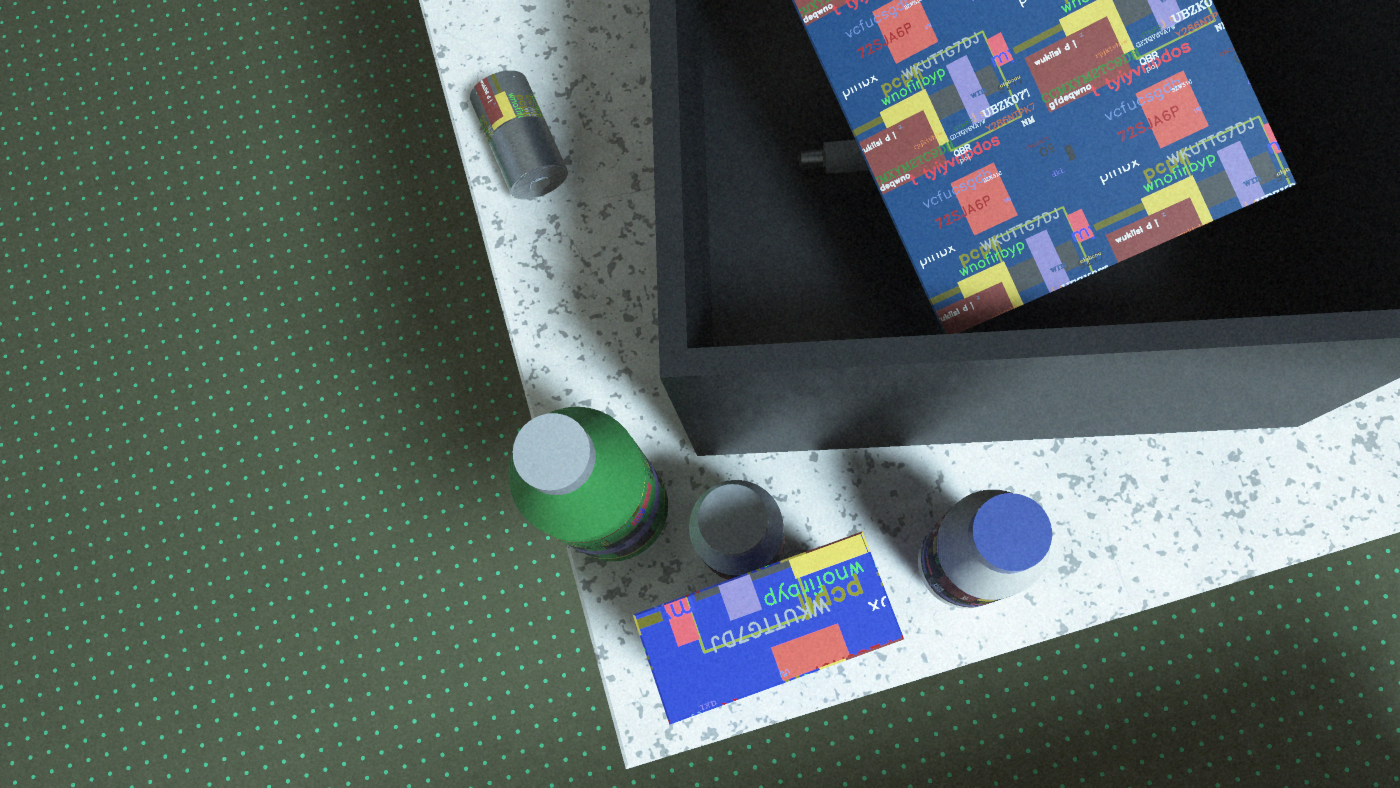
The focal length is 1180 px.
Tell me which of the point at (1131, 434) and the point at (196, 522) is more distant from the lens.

The point at (196, 522)

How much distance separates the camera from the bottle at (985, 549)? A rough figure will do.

Approx. 45 centimeters

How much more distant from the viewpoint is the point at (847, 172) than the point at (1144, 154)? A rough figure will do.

Approx. 15 centimeters

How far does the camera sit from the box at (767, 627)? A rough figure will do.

Approx. 42 centimeters

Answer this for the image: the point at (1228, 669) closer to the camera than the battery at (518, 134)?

No

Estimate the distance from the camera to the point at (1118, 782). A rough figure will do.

Approx. 123 centimeters

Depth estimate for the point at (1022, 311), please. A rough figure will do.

Approx. 61 centimeters

